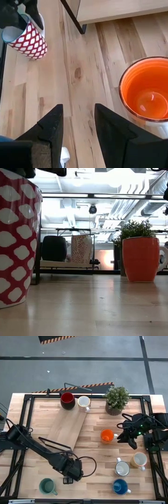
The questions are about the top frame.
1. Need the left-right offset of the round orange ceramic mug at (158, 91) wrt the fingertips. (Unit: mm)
right by 145
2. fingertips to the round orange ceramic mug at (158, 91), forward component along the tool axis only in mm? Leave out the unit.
138
